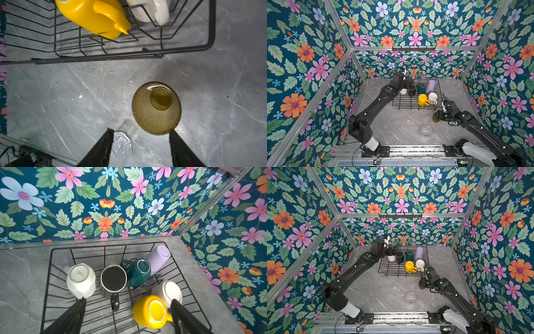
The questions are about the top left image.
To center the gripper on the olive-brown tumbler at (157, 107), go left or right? right
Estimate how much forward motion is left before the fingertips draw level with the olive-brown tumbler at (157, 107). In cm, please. 4.3 cm
